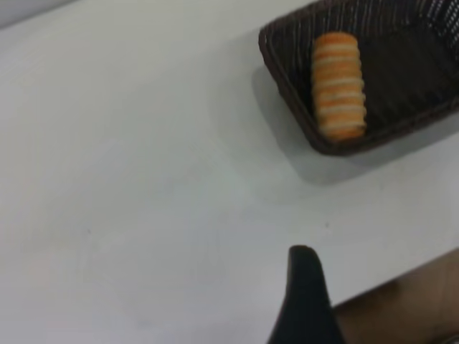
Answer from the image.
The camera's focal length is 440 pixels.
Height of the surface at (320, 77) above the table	6 cm
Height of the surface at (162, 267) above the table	0 cm
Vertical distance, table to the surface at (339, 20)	6 cm
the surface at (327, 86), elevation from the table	6 cm
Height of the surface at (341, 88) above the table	7 cm
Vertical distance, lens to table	53 cm
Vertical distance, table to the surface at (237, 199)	0 cm
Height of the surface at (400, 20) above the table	2 cm
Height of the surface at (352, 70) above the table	6 cm
